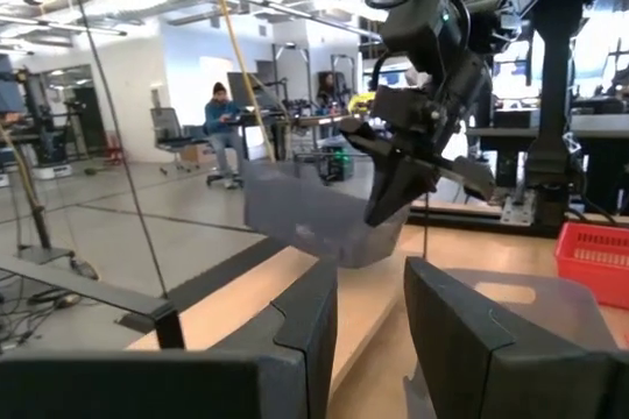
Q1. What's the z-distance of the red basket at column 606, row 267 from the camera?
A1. about 43.6 centimetres

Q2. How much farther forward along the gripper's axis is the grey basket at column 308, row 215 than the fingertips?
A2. about 30.1 centimetres

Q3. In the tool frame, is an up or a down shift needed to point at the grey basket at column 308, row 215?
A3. down

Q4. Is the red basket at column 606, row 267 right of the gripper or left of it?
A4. right

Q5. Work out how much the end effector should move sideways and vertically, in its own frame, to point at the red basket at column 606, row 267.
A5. 30.4 centimetres to the right, 15.2 centimetres down

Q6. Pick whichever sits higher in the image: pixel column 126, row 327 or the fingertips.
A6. the fingertips

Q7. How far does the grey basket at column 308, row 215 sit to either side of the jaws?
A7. 4.3 centimetres to the left

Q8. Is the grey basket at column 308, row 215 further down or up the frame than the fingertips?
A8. up

